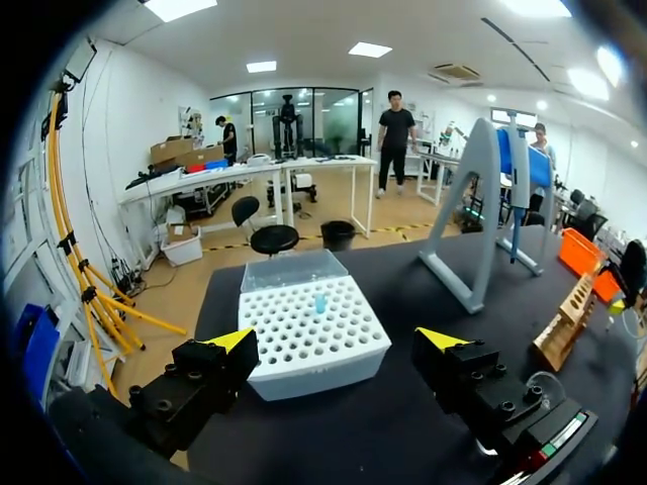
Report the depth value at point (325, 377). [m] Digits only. 0.164
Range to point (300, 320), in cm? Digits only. 18.8
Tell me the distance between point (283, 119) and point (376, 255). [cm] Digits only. 284.6
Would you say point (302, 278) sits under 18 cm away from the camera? Nope.
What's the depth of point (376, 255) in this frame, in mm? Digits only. 407
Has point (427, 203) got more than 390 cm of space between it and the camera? Nope.
